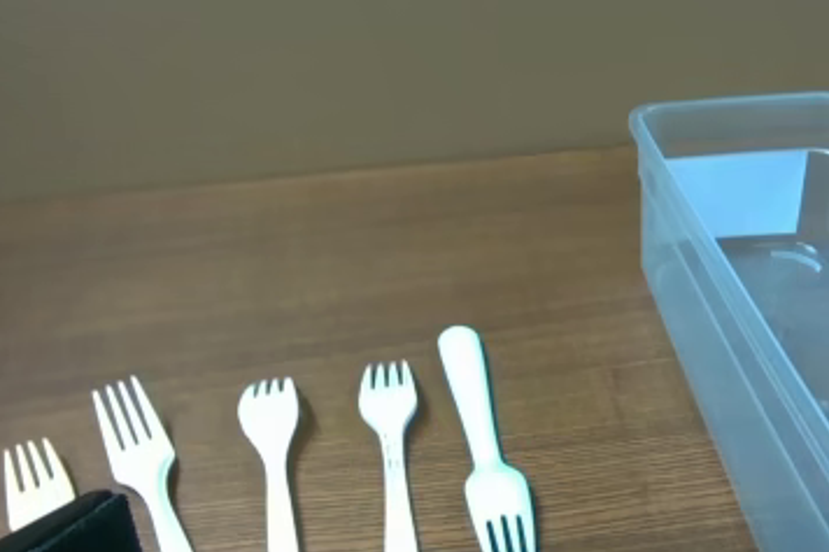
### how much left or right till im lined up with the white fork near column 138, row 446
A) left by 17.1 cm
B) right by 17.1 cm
A) left by 17.1 cm

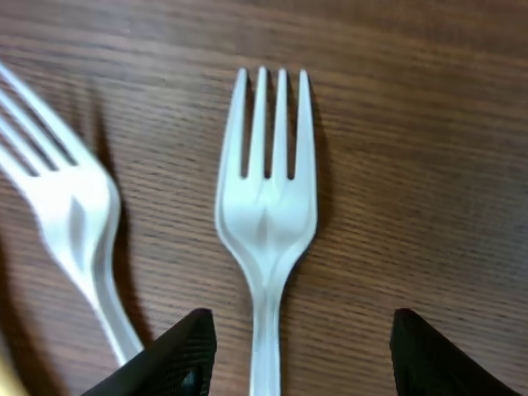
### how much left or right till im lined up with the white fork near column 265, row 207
Left by 1.0 cm

